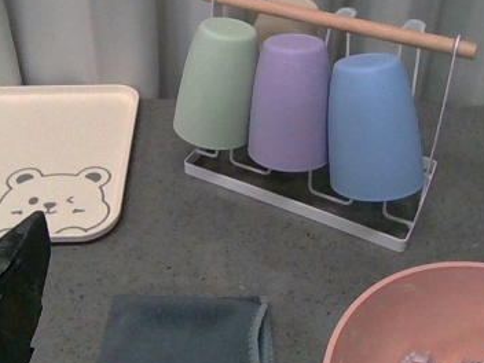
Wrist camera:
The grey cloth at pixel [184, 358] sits 32.3 centimetres from the gripper's fingertips.
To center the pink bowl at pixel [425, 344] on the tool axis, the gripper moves 12.4 centimetres to the right and 23.7 centimetres down.
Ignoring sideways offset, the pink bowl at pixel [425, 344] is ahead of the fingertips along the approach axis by 14.7 centimetres.
